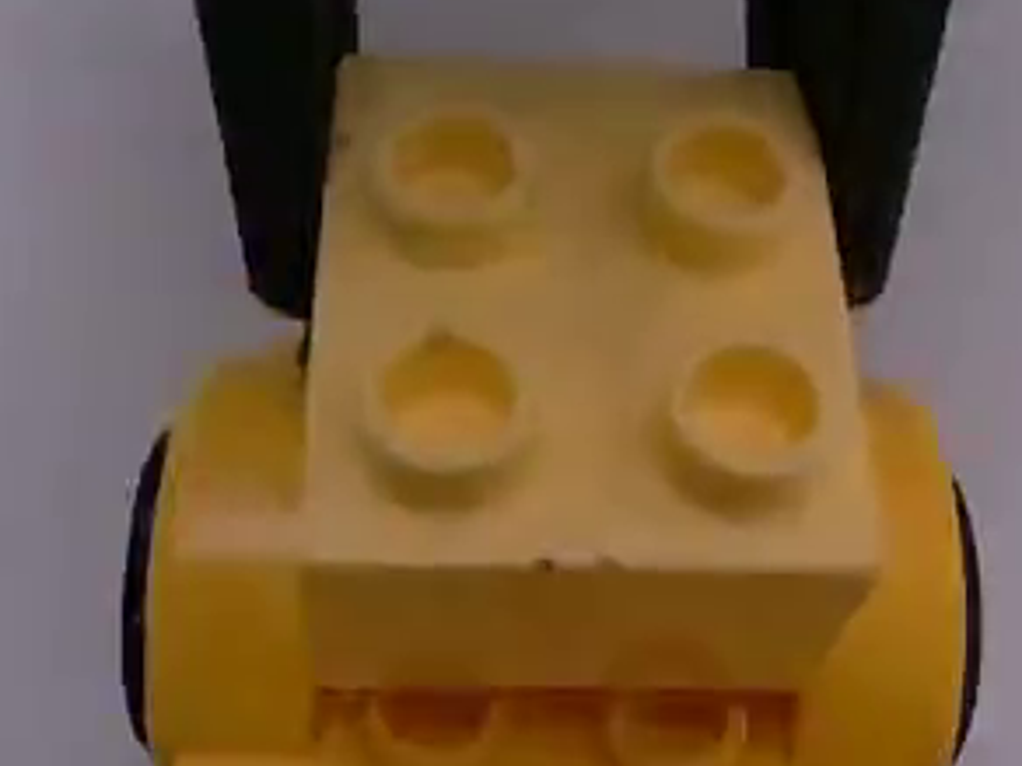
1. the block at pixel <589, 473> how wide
0.032 metres
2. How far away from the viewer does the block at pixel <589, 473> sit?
0.078 metres
